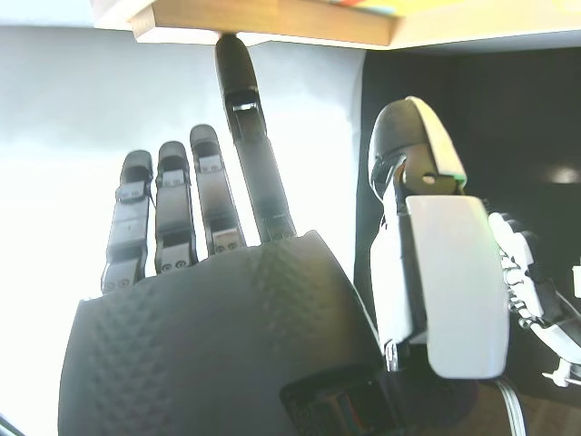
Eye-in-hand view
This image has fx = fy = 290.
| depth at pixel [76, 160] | 31.7cm |
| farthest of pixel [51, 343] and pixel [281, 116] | pixel [281, 116] |
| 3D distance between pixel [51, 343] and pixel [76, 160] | 22.9cm |
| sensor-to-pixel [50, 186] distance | 31.2cm |
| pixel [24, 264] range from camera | 31.8cm |
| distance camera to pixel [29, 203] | 30.8cm |
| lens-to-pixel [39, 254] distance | 32.1cm |
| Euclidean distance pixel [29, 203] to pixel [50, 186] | 3.0cm |
